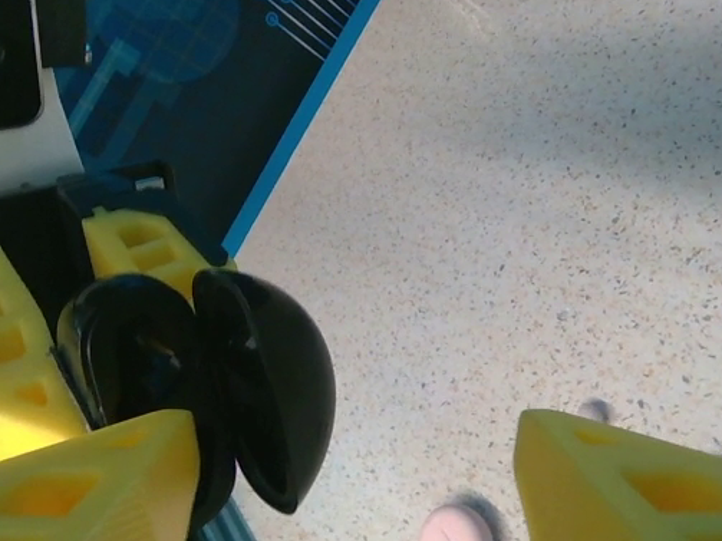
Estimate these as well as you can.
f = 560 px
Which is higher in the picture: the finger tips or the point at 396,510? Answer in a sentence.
The finger tips are higher in the picture.
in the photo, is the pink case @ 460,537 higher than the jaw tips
No.
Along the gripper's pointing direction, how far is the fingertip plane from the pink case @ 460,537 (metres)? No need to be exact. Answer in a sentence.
The forward distance from the fingertips along the approach axis to the pink case @ 460,537 is 0.14 m.
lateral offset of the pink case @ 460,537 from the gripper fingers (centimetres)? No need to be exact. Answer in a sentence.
I need to move sideways to line up with the pink case @ 460,537, and the move is 6 cm to the right.
